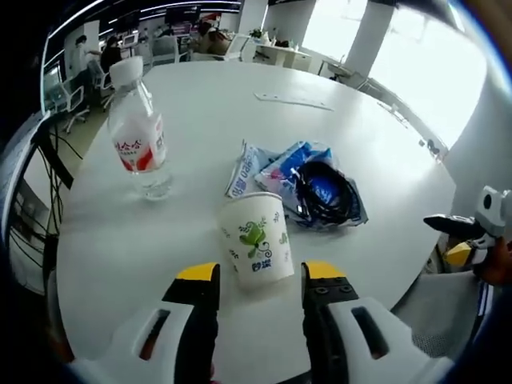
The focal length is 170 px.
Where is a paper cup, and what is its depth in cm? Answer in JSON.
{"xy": [251, 220], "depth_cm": 14.4}
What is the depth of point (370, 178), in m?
0.324
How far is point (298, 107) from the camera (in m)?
0.455
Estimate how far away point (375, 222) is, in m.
0.250
